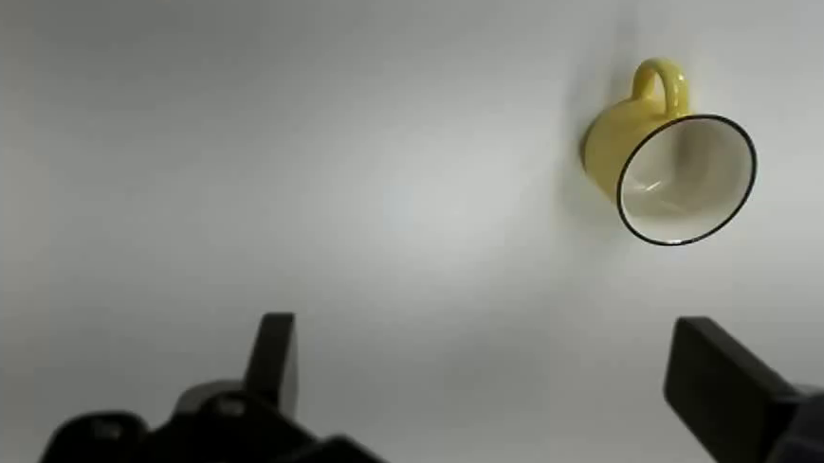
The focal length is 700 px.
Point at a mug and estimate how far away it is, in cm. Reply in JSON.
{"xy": [670, 157], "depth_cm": 55.7}
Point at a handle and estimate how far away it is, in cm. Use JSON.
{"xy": [658, 67], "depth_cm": 47.6}
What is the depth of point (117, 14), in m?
0.490
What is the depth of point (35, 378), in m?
0.622
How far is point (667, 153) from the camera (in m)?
0.557
